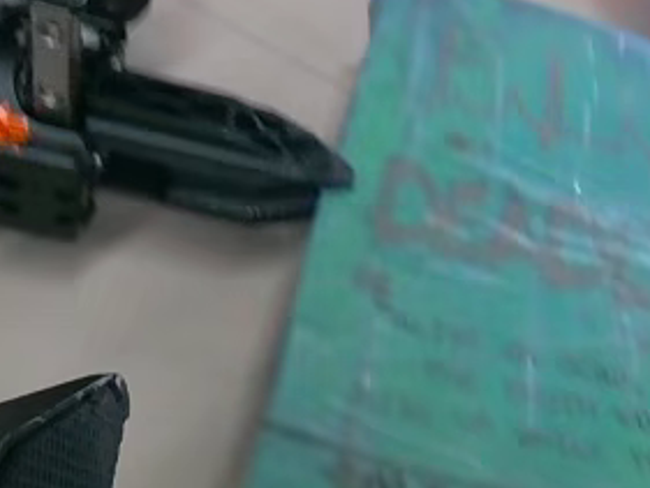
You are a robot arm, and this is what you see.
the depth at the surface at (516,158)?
29.3cm
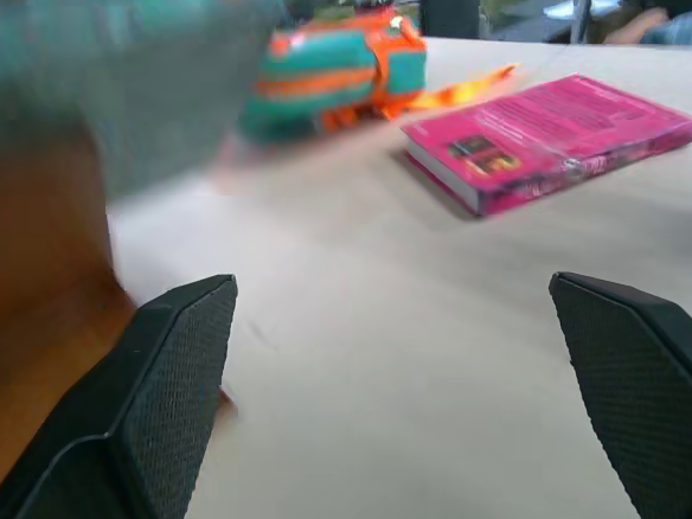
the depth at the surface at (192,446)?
7.5cm
